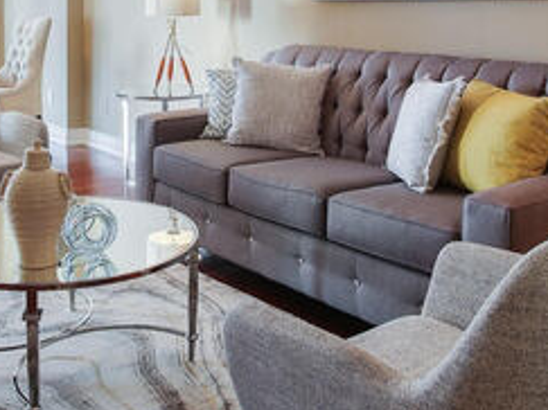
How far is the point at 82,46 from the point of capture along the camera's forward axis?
22.6ft

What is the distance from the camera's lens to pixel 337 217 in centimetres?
326

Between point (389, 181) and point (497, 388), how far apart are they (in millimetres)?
2161

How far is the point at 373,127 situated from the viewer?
13.0 ft

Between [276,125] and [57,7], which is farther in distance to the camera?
[57,7]

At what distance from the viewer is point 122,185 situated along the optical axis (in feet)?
18.3

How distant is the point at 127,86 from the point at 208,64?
101 centimetres

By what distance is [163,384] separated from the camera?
2.79 meters

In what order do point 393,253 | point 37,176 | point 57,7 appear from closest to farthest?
point 37,176
point 393,253
point 57,7

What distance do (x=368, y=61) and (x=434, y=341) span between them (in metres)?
2.22

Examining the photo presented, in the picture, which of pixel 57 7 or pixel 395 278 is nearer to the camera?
pixel 395 278

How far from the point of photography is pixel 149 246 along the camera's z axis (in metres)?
2.76

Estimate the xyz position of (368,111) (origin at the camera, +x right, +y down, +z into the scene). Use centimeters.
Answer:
(39, -40, 401)

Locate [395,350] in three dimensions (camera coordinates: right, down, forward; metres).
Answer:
(0.26, 0.31, 2.07)

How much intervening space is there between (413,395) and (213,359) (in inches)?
61.0

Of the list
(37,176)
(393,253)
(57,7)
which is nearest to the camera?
(37,176)

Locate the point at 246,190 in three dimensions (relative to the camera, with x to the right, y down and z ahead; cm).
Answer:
(-11, -6, 364)

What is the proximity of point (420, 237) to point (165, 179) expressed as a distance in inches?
58.6

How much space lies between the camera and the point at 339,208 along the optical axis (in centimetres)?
325

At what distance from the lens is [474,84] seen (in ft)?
11.7

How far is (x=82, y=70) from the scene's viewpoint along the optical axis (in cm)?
691

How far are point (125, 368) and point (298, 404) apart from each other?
4.26ft

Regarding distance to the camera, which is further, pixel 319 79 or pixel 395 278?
pixel 319 79
